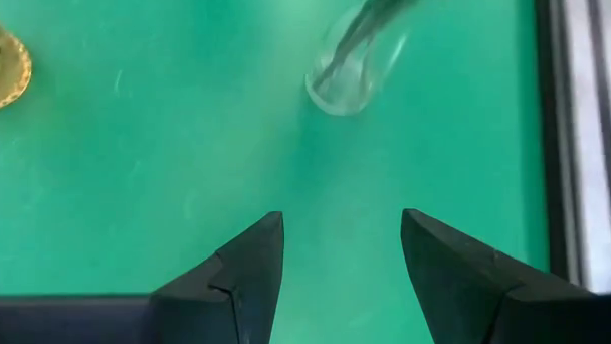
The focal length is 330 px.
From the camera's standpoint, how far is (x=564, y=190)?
0.289m

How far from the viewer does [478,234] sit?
0.274 m

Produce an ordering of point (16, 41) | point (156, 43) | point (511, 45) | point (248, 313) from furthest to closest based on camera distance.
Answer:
point (511, 45)
point (156, 43)
point (16, 41)
point (248, 313)

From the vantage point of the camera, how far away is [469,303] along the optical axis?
0.067 m

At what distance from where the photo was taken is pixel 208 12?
0.268 meters

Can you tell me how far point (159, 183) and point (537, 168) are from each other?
33.0 centimetres

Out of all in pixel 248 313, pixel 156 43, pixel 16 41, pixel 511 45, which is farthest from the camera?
pixel 511 45

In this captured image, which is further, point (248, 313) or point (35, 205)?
point (35, 205)

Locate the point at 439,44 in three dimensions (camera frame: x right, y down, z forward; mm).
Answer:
(128, -121, 307)

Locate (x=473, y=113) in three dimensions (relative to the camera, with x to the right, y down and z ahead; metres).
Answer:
(0.156, -0.054, 0.299)

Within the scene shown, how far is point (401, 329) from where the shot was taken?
0.244m

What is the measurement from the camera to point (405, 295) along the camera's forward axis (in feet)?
0.824

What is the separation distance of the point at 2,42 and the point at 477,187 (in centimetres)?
35.9

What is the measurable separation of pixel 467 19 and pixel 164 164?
313mm

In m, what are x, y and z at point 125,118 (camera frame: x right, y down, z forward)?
(-0.132, -0.039, 0.238)

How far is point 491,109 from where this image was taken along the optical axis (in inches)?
11.95

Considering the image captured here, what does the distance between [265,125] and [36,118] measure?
0.159 metres

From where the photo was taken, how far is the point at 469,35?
31.6 cm

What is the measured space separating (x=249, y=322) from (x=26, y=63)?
24.9 centimetres

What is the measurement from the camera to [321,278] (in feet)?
0.790

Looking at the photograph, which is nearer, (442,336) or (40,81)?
(442,336)

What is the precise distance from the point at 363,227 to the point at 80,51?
251 mm

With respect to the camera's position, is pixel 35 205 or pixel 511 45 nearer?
pixel 35 205
